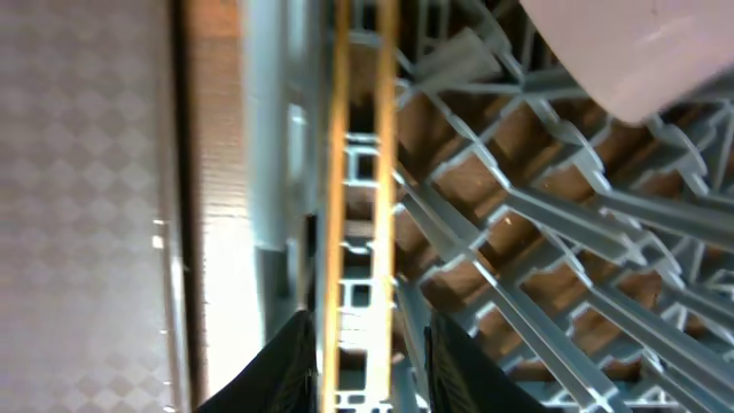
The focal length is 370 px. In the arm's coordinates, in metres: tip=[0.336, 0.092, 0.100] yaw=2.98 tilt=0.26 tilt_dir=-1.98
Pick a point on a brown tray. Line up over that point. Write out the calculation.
Brown tray: pixel (82, 172)
Spot straight below the gripper: (352, 238)
Offset right in the picture ~ -0.136 m
Offset up in the picture ~ 0.034 m
Picture right, in the arm's axes = (cos(yaw), sin(yaw)) = (cos(2.98), sin(2.98)) = (-0.987, 0.161)
Picture up, in the arm's axes = (-sin(yaw), cos(yaw)) = (-0.161, -0.987)
Move = offset right * picture right + offset up * picture up = -0.136 * (-0.987, 0.161) + 0.034 * (-0.161, -0.987) = (0.129, -0.055) m
Goal = tip + move = (0.336, 0.092) + (0.129, -0.055) = (0.465, 0.037) m
Length of the move = sqrt(0.129**2 + (-0.055)**2) = 0.140 m
Lined up already (within 0.02 m)? 0.140 >= 0.02, so no
